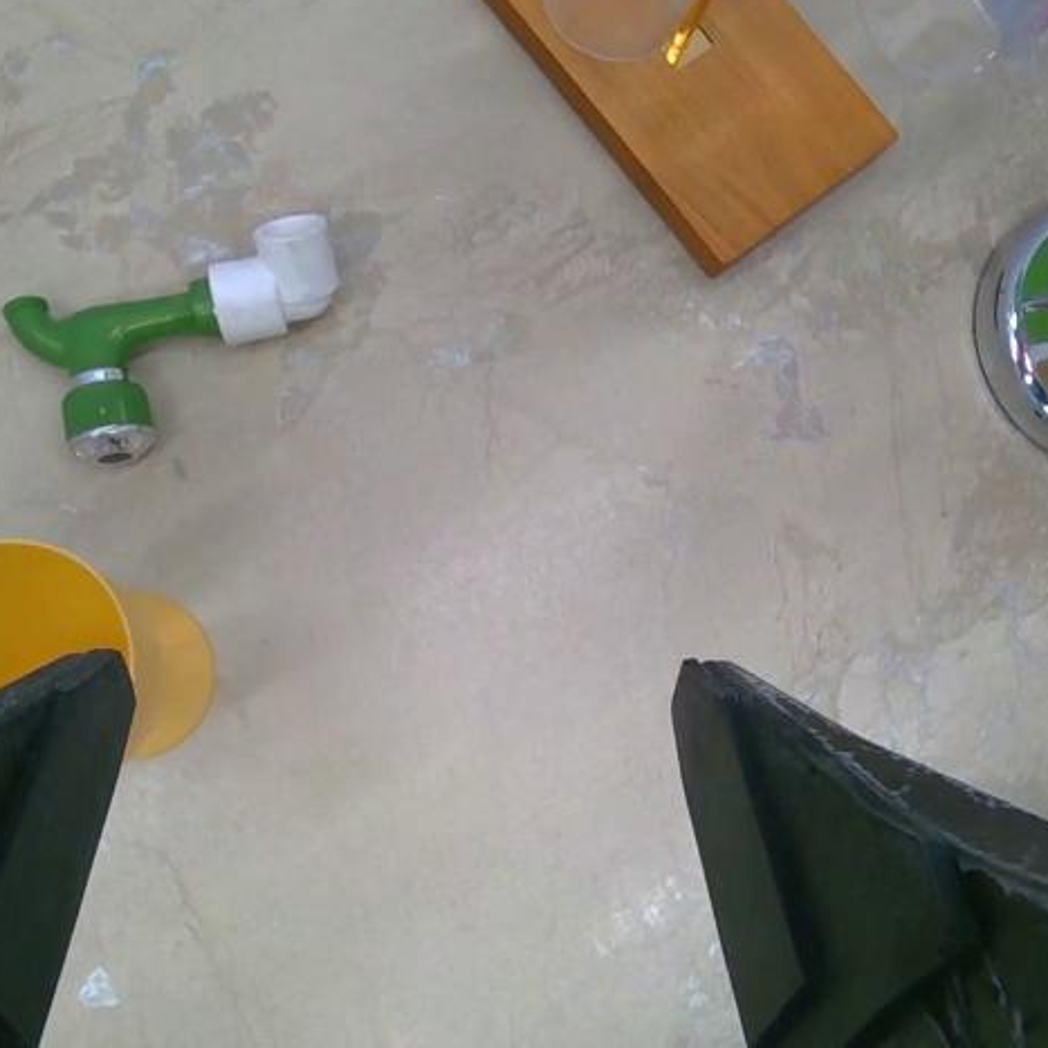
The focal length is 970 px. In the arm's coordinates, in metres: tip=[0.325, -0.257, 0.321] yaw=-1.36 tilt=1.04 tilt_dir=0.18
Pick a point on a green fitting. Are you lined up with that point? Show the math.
Green fitting: at (88, 342)
Spot straight below the gripper: (392, 696)
Offset right in the picture ≈ -0.138 m
Offset up in the picture ≈ 0.155 m
Picture right, in the arm's axes = (cos(yaw), sin(yaw)) = (cos(-1.36), sin(-1.36)) = (0.209, -0.978)
Picture up, in the arm's axes = (-sin(yaw), cos(yaw)) = (0.978, 0.209)
Move = offset right * picture right + offset up * picture up = -0.138 * (0.209, -0.978) + 0.155 * (0.978, 0.209) = (0.123, 0.167) m
New position = tip + move = (0.325, -0.257) + (0.123, 0.167) = (0.448, -0.090) m
Distance to move = sqrt(0.123^2 + 0.167^2) = 0.207 m
Lined up (within 0.02 m)? 0.207 >= 0.02, so no
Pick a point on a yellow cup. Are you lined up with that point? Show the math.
Yellow cup: at (3, 604)
Spot straight below the gripper: (392, 696)
Offset right in the picture ≈ -0.126 m
Offset up in the picture ≈ 0.027 m
Picture right, in the arm's axes = (cos(yaw), sin(yaw)) = (cos(-1.36), sin(-1.36)) = (0.209, -0.978)
Picture up, in the arm's axes = (-sin(yaw), cos(yaw)) = (0.978, 0.209)
Move = offset right * picture right + offset up * picture up = -0.126 * (0.209, -0.978) + 0.027 * (0.978, 0.209) = (0.000, 0.129) m
New position = tip + move = (0.325, -0.257) + (0.000, 0.129) = (0.325, -0.128) m
Distance to move = sqrt(0.000^2 + 0.129^2) = 0.129 m
Lined up (within 0.02 m)? 0.129 >= 0.02, so no
